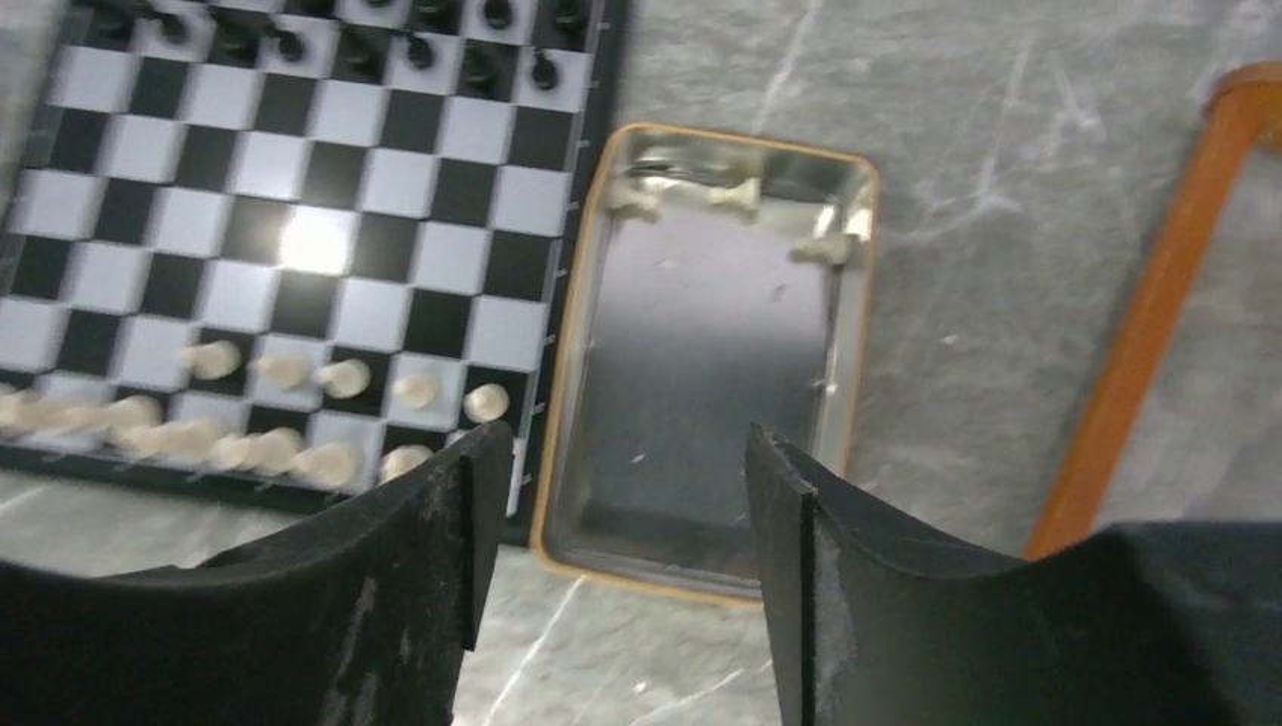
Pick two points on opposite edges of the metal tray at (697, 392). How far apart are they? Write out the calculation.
True size ≈ 20.5 cm
Edges: (673, 593), (745, 138)
Size in pixels = √((745 − 673)² + (593 − 138)²) = 461 px
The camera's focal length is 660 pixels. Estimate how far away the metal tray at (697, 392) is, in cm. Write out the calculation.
Depth = focal length × true size / size in pixels = 660 × 20.5 / 461 = 29.3 cm
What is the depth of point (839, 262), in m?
0.314
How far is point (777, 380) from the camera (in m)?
0.313
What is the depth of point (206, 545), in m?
0.303
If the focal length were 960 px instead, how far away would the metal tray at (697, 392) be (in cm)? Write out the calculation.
Depth = focal length × true size / size in pixels = 960 × 20.5 / 461 = 42.7 cm
